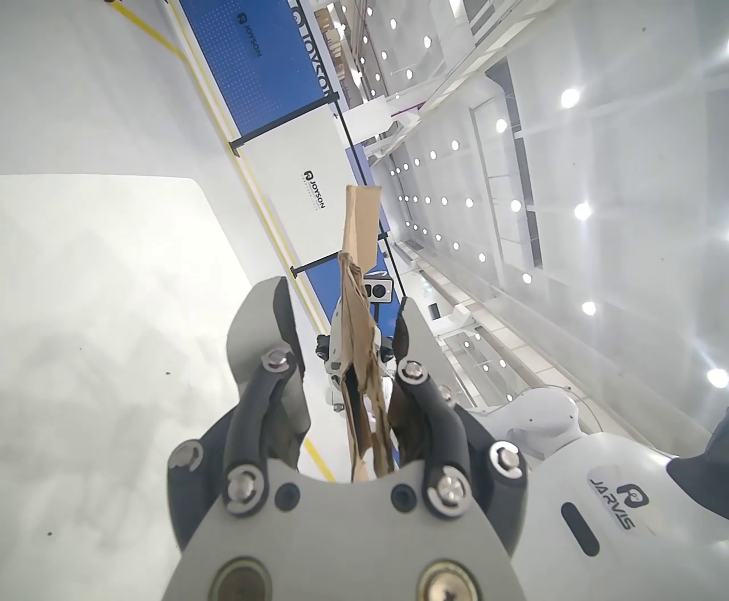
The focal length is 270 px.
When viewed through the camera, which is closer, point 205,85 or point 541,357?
point 205,85

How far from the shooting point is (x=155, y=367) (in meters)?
0.333

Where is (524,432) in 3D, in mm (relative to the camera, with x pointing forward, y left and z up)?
(529, -352, -254)

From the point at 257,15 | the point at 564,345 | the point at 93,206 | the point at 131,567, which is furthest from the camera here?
the point at 564,345

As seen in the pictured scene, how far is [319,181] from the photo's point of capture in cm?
282.5

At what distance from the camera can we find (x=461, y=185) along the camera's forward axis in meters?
6.093

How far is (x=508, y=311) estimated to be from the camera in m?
5.842

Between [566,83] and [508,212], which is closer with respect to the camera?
[566,83]

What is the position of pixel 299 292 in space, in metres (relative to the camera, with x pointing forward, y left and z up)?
(3.366, 0.596, 0.166)

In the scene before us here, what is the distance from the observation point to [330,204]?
2.906 m

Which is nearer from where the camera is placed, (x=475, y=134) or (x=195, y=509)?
(x=195, y=509)

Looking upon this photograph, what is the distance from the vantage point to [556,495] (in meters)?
0.372

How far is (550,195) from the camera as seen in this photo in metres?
4.023

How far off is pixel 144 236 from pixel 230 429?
432mm

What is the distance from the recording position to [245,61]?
7.947 ft

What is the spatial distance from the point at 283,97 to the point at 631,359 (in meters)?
5.465

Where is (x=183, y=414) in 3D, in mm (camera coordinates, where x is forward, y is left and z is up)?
(350, 216, -142)

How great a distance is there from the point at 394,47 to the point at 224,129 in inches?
201.93

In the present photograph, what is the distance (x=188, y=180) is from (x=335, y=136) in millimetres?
2560

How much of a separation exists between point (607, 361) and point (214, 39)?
637.3 cm

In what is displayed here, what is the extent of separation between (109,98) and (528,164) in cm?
517.7

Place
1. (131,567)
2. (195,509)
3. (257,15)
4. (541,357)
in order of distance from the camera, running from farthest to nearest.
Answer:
(541,357), (257,15), (131,567), (195,509)

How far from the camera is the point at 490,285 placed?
6.279 metres
